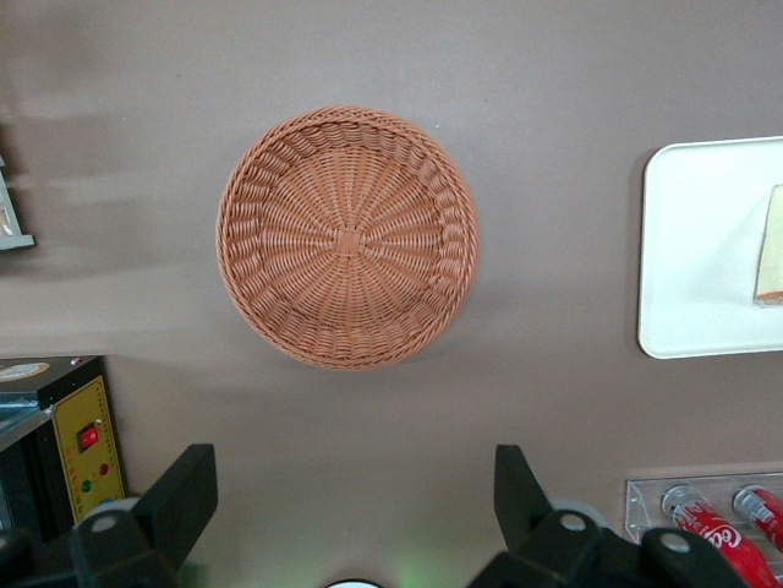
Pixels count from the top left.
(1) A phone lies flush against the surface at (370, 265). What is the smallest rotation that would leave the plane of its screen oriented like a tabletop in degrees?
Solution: 2°.
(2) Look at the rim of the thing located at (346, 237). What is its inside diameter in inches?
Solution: 11 in.
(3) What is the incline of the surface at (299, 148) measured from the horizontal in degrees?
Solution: 58°.
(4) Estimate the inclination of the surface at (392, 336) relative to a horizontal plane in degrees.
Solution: 49°.
